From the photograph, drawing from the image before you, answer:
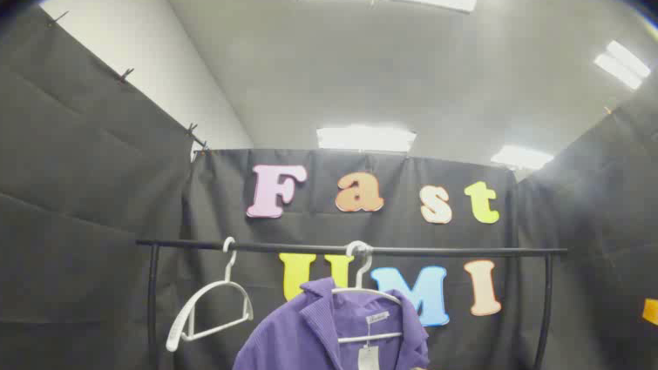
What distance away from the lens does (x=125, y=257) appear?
0.82 meters

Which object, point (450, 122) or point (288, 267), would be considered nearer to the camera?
point (288, 267)

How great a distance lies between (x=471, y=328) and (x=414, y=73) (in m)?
2.52

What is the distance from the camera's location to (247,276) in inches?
42.88

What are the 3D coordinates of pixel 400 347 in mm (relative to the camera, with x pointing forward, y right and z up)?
(427, 140, -341)

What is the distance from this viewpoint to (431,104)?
9.382 feet

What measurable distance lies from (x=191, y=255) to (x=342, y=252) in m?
0.92

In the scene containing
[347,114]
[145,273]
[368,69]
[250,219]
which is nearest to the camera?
[145,273]

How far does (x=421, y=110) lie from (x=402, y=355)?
3034 mm

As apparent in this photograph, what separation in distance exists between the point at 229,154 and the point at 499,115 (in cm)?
286.8

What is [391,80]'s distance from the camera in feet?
8.65

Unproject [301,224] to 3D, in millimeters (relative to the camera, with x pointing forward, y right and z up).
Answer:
(1286, -131, -207)

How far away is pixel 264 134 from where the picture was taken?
11.758 ft

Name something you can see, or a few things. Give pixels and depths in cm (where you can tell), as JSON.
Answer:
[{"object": "paper tag", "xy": [369, 365], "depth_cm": 38.3}, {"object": "empty white hanger", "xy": [206, 307]}, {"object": "black clothes rail", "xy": [349, 249], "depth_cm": 48.1}]

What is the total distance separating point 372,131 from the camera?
349.6 cm

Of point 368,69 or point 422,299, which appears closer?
point 422,299

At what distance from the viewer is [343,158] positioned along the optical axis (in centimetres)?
151.8

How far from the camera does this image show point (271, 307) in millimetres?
1011
